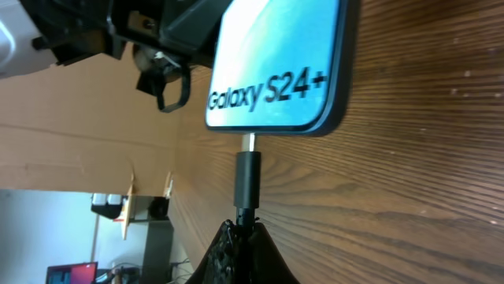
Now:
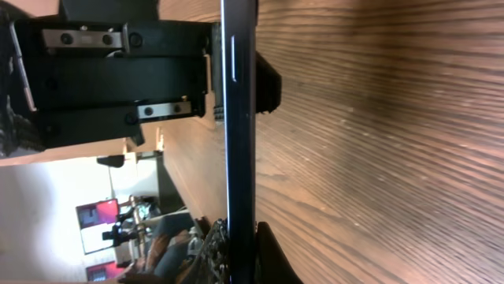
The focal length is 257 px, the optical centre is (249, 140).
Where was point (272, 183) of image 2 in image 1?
[332, 198]
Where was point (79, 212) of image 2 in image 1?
[50, 274]
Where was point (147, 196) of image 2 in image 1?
[129, 266]
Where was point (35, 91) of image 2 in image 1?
out of view
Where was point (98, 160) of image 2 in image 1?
[93, 207]
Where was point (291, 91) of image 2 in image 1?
[368, 82]
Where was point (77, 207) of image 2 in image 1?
[49, 268]
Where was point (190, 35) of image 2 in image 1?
moved
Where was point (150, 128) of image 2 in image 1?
[162, 169]
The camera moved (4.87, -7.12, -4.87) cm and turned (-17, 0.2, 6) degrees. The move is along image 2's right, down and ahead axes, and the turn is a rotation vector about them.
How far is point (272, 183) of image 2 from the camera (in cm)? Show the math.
Match in image 1: (332, 198)
Lens distortion: small
Without the rotation = (332, 198) rotated by (17, -0.2, -6) degrees = (331, 112)
Disparity in y = 112 - 183 = -71 px
Pixels from centre = 112 - 140 = -28 px
Depth = (focal length * move down - pixels from centre * move ahead) / disparity = (257 * (-7.12) - (-28) * (-4.87)) / (-71) = (-1829.84 - 136.36) / (-71) = -1966.2 / (-71) = 27.7 cm
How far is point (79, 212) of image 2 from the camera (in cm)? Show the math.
Match in image 1: (50, 274)
Lens distortion: small
Without the rotation = (50, 274) rotated by (17, -0.2, -6) degrees = (80, 205)
Disparity in y = 205 - 212 = -7 px, too small to triangulate
Depth by eye ≈ 278.2 cm
